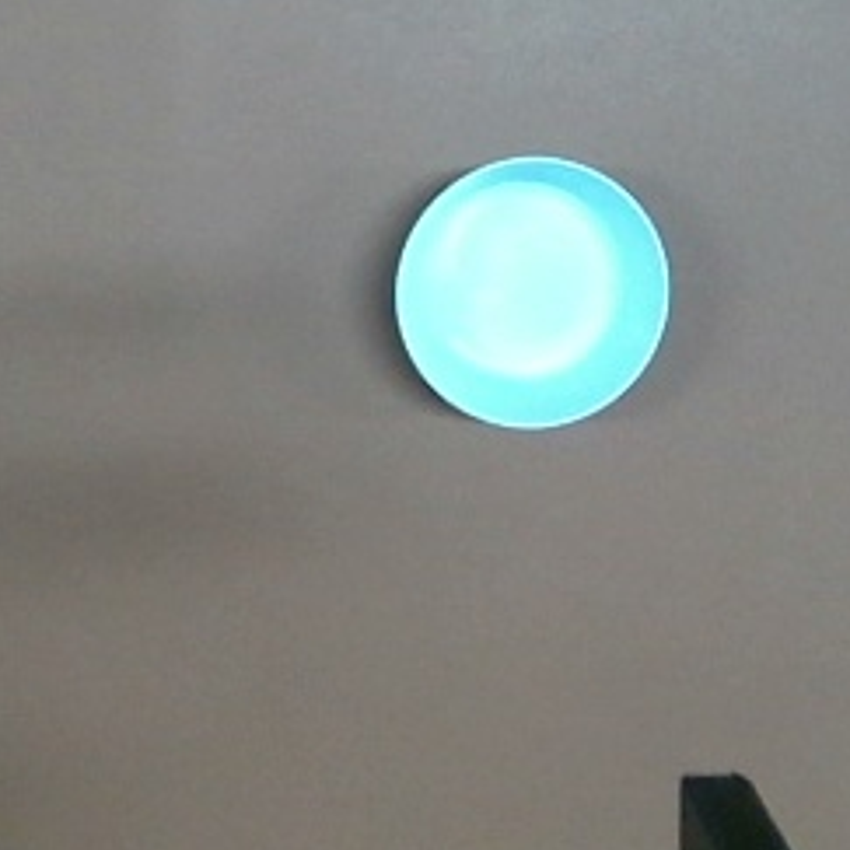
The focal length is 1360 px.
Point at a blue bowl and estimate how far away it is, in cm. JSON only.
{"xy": [533, 292], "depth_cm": 62.4}
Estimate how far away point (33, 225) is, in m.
0.63
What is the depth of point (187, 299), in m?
0.64
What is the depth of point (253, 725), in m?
0.67
